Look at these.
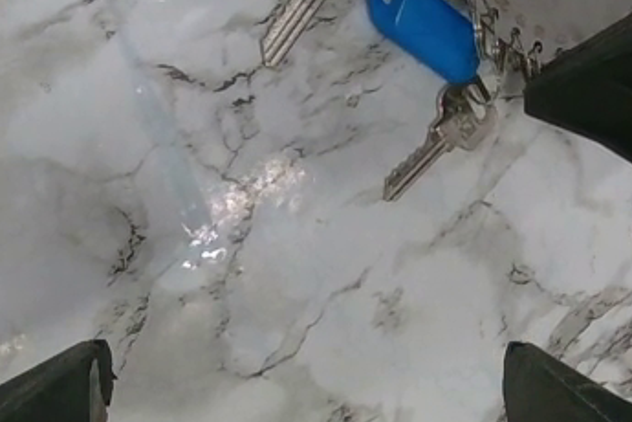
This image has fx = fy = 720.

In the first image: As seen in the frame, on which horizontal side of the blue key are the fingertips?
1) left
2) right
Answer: 1)
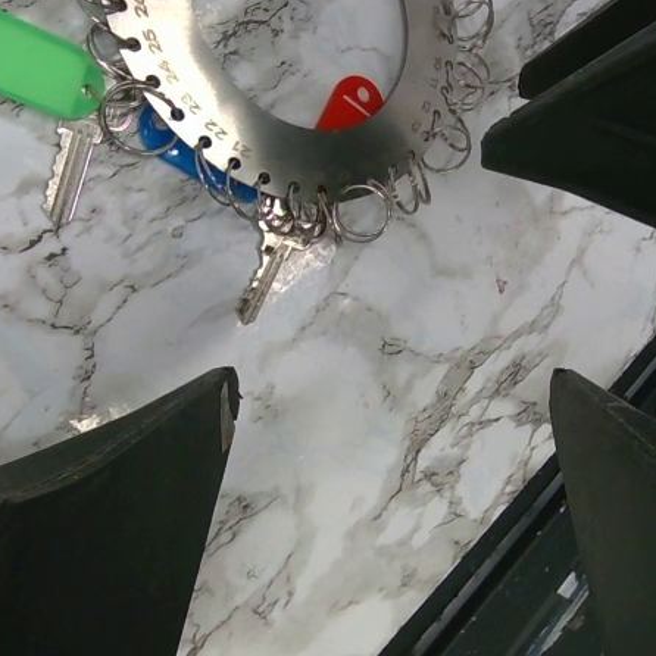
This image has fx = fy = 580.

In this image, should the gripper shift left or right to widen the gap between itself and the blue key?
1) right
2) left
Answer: 1)
